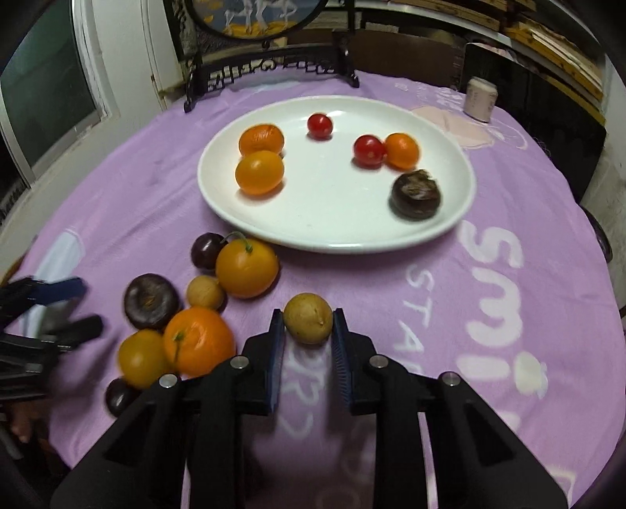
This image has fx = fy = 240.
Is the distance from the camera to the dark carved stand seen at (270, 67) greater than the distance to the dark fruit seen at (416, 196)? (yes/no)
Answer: Yes
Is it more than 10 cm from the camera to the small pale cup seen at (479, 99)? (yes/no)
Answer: Yes
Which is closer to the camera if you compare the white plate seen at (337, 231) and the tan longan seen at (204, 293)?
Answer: The tan longan
